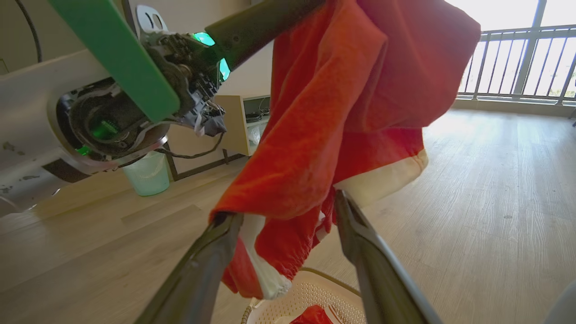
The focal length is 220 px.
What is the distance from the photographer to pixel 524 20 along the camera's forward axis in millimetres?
2248

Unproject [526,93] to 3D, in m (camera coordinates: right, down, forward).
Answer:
(2.705, -0.778, 2.420)

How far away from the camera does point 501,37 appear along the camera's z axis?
7.977 ft

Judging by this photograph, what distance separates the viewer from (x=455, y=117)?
7.670 ft

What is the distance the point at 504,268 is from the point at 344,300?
23.51 inches

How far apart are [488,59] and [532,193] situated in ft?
7.931

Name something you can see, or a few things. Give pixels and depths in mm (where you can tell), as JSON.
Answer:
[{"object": "teal bin", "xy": [148, 173]}, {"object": "cream basket", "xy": [305, 287], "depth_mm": 520}, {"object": "white-trimmed hem", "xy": [382, 174]}]

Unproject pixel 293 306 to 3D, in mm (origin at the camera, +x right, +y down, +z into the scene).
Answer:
(14, 358, 552)

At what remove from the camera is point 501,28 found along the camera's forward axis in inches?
94.62

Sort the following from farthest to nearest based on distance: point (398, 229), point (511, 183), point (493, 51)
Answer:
1. point (493, 51)
2. point (511, 183)
3. point (398, 229)

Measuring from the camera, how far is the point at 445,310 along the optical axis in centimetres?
57.4

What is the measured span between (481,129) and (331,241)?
196.9 cm

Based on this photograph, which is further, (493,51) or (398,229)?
(493,51)

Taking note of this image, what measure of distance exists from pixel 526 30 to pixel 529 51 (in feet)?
0.743

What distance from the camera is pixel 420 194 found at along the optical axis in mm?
1070

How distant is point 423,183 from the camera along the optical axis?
115.2 cm

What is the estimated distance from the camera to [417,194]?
107.1 cm

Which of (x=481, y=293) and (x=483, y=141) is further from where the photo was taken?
(x=483, y=141)
